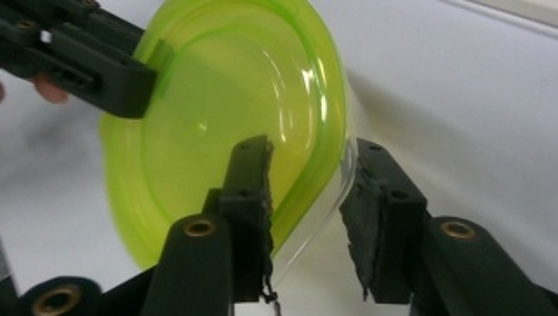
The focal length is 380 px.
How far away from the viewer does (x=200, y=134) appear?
0.131m

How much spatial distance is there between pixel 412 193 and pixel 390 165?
0.013 meters

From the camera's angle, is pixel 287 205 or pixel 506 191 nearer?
pixel 287 205

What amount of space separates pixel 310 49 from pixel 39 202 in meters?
0.206

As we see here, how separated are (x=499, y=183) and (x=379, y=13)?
0.372 ft

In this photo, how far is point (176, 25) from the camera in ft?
0.493

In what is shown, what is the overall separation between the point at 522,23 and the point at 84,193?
0.248 m

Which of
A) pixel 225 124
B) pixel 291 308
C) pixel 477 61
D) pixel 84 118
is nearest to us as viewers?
pixel 225 124

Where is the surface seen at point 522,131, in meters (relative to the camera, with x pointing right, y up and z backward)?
(0.099, 0.011, -0.156)

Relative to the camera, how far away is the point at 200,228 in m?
0.072

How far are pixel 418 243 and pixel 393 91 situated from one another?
0.402 ft

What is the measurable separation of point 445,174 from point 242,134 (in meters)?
0.089

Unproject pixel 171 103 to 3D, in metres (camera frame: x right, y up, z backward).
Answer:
(-0.040, 0.021, -0.140)

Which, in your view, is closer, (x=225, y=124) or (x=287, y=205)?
(x=287, y=205)

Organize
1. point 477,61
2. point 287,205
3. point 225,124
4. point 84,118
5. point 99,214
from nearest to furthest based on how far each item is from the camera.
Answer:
point 287,205
point 225,124
point 477,61
point 99,214
point 84,118

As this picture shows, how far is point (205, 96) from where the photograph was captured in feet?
0.448

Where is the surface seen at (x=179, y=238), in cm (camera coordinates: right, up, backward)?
(-1.8, -1.5, -6.8)

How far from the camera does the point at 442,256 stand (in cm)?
6.5

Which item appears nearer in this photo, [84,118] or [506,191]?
[506,191]

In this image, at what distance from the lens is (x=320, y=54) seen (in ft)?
0.377

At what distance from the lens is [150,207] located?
0.139m

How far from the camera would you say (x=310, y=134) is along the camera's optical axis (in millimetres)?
108

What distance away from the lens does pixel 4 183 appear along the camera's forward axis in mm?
253
